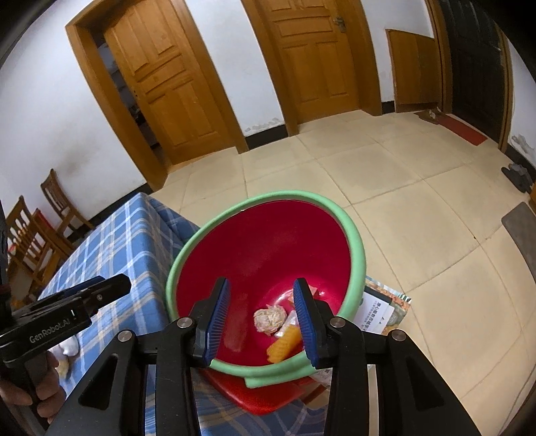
width across the crumpled paper ball ... 7.0 cm
camera depth of the crumpled paper ball ... 38.9 cm
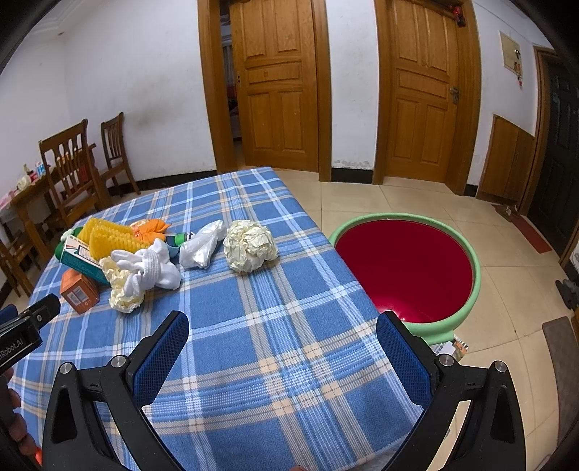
width across the paper ball ... 5.2 cm
camera depth of the paper ball ... 21.8 cm
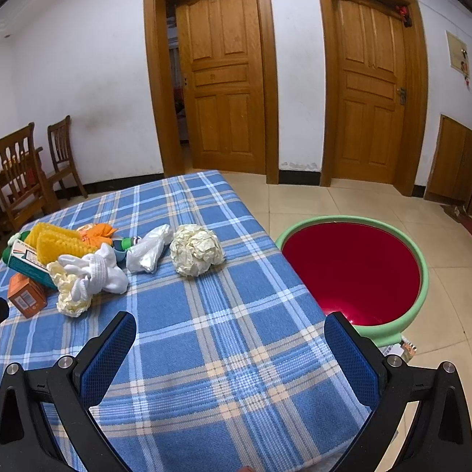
width across the ball ... 5.3 cm
camera depth of the red basin ... 41.0 cm
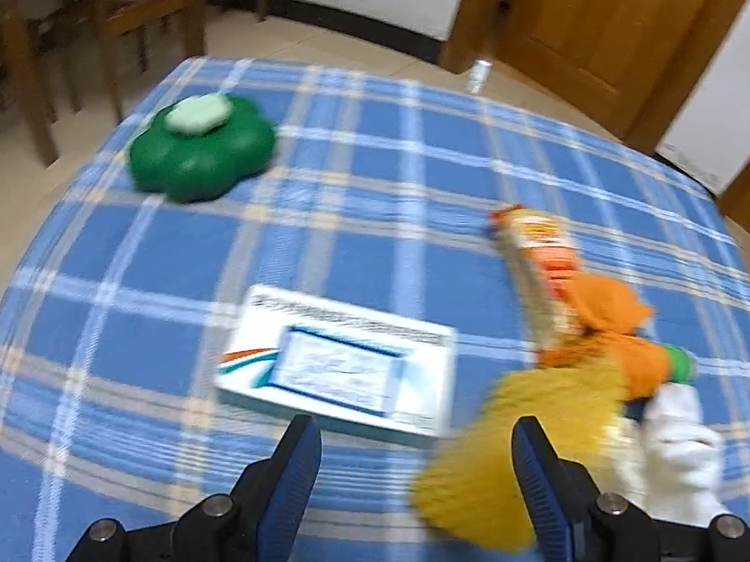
camera depth of the blue checked tablecloth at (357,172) ... 24.5 cm
